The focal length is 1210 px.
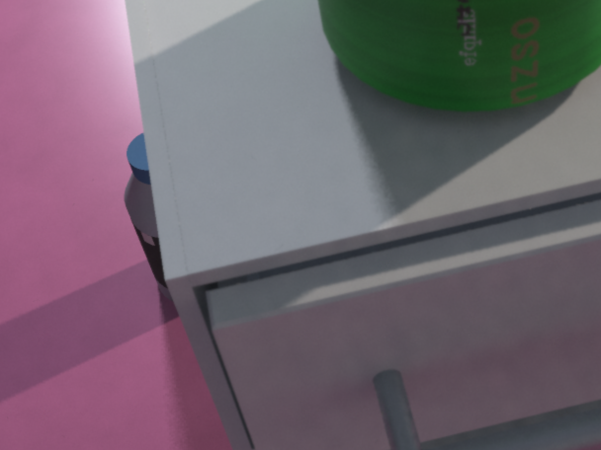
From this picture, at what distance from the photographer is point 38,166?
33.78 inches

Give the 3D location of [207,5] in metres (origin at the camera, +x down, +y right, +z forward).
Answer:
(-0.064, -0.027, 0.356)

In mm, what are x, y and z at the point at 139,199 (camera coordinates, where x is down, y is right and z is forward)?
(-14, -92, 700)

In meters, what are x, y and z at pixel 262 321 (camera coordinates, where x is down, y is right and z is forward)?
(0.024, -0.009, 0.299)

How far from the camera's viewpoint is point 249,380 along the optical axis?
1.049 feet

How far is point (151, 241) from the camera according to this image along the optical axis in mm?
718

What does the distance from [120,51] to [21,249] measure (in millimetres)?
186

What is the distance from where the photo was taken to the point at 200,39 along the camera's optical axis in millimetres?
348

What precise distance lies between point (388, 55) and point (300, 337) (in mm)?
75

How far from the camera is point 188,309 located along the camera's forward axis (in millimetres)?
309

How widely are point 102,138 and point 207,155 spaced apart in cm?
55.9

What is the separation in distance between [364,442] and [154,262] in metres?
0.398

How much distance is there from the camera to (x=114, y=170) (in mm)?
846

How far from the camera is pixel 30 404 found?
2.433ft

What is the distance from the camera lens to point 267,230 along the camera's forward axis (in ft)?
0.996

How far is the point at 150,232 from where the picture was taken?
0.710m

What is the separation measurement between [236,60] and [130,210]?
37.9 cm
